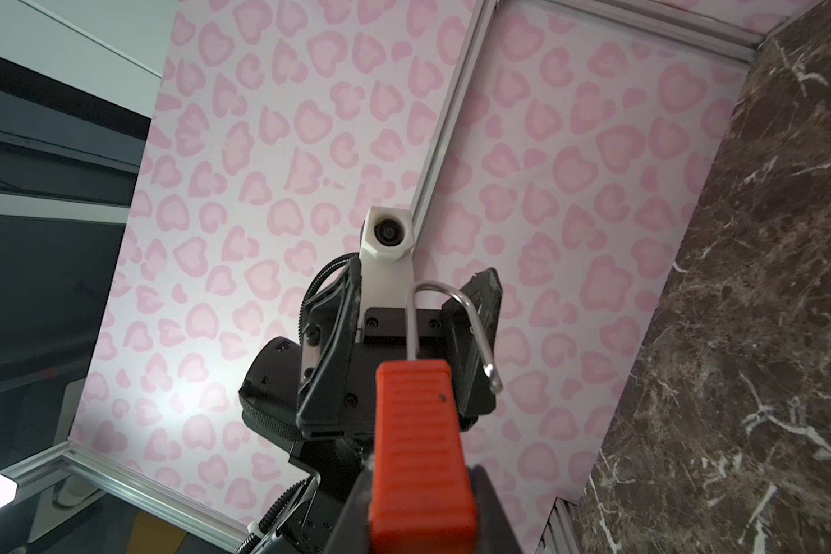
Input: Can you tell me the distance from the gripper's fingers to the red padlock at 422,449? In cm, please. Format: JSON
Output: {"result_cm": 1.7}
